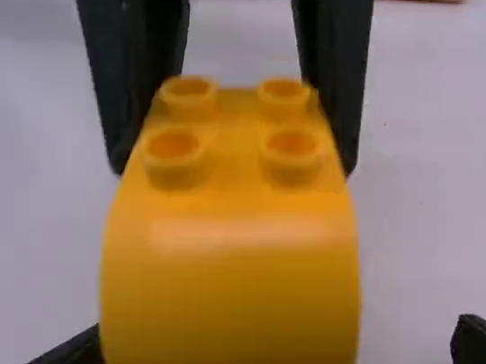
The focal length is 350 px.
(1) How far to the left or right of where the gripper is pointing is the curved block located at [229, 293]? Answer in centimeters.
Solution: Left 0.8 cm
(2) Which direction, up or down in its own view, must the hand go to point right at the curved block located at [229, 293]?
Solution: Up
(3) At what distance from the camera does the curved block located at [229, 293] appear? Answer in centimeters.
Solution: 4.3 cm
